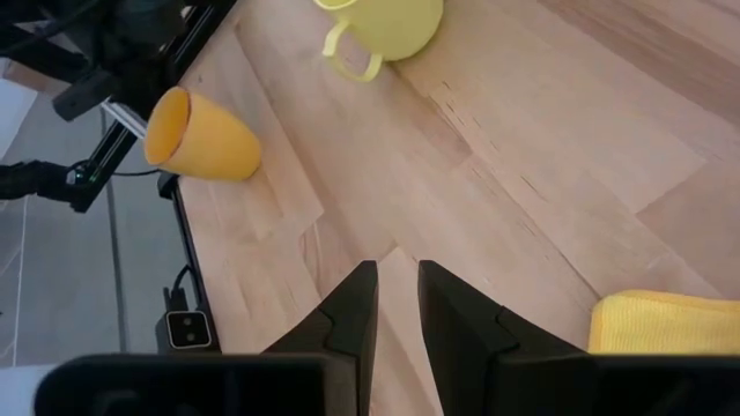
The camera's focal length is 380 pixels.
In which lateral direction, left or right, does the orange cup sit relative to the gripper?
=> Left.
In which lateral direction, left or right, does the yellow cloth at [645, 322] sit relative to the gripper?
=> Right.
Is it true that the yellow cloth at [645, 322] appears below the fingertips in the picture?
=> Yes.
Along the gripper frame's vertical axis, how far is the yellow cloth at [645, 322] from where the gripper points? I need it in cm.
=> Down by 7.3 centimeters.
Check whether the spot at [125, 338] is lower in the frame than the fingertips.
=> Yes.
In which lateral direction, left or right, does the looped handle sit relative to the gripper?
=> Left.
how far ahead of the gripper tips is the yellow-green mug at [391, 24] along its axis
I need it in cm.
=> 24.2 centimeters.
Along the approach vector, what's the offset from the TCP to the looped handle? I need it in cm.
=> 23.4 centimeters.
